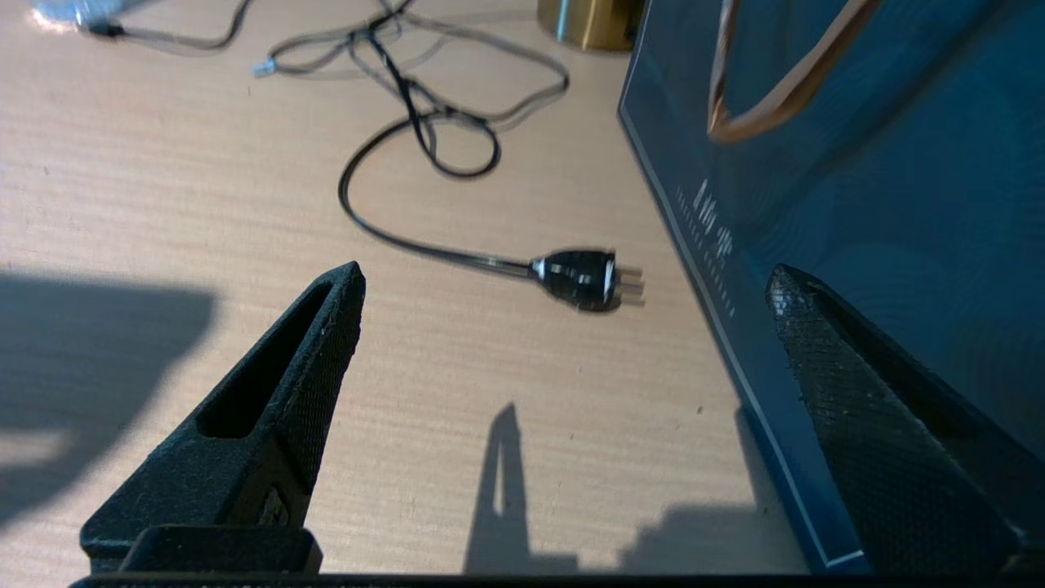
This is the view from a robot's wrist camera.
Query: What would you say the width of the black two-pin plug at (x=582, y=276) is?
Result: 3.2 cm
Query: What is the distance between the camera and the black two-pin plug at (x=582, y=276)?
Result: 27.8 cm
